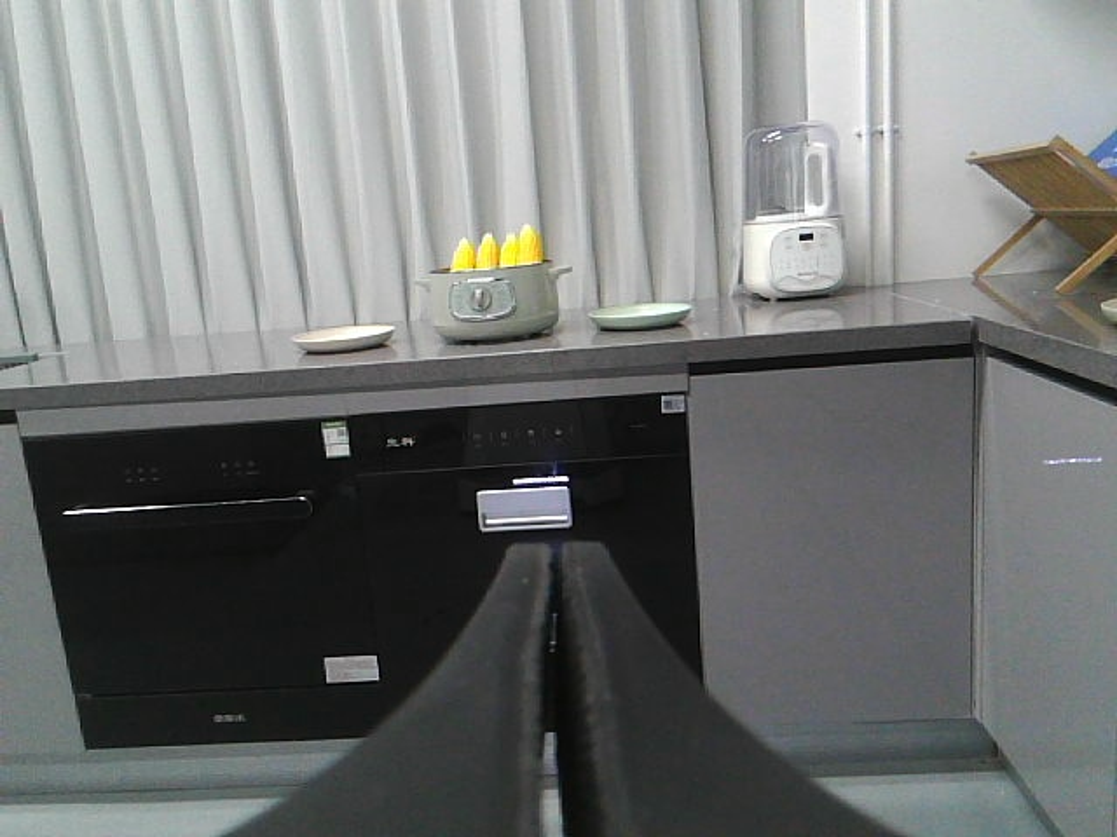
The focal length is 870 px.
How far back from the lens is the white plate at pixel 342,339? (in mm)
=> around 1617 mm
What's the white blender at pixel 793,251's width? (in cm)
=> around 21.2 cm
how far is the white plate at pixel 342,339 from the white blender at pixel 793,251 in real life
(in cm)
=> around 92.8 cm
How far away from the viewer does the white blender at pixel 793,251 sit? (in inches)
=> around 71.3 in
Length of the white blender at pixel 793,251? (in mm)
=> around 358 mm
